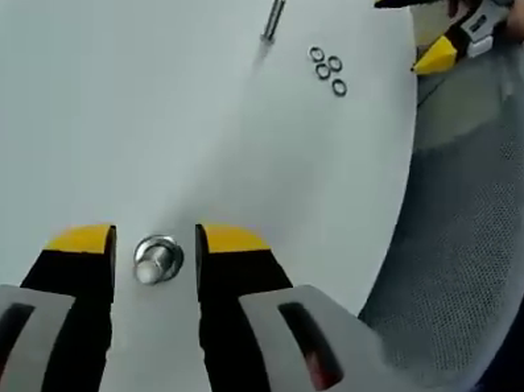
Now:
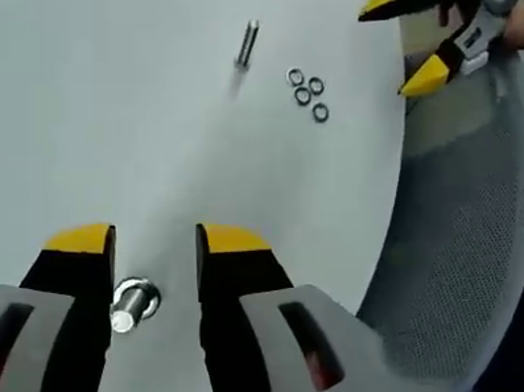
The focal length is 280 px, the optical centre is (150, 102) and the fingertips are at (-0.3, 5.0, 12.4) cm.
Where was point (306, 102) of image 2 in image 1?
[326, 76]
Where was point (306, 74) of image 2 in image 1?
[326, 52]
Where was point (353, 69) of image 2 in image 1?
[369, 51]
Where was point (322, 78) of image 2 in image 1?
[340, 57]
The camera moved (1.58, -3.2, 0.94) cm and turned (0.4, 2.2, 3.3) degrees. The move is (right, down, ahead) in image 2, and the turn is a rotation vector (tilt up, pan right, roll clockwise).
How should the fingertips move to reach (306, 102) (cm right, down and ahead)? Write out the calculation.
Same point in image 1: (326, 76)
Lens distortion: too large to triangulate
Depth by eye ≈ 23.6 cm
Right of the camera ≈ 14.7 cm
Down from the camera ≈ -0.1 cm
From the fingertips = (right, down, depth) - fingertips = (14.7, -0.1, 23.6) - (-0.3, 5.0, 12.4) = (15.0, -5.1, 11.2) cm
Would the fingertips close on that exact spot? no
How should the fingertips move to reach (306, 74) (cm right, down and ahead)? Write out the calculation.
Same point in image 1: (326, 52)
Lens distortion: too large to triangulate
Depth by eye ≈ 24.7 cm
Right of the camera ≈ 15.5 cm
Down from the camera ≈ -2.8 cm
From the fingertips = (right, down, depth) - fingertips = (15.5, -2.8, 24.7) - (-0.3, 5.0, 12.4) = (15.8, -7.8, 12.3) cm
Would the fingertips close on that exact spot? no
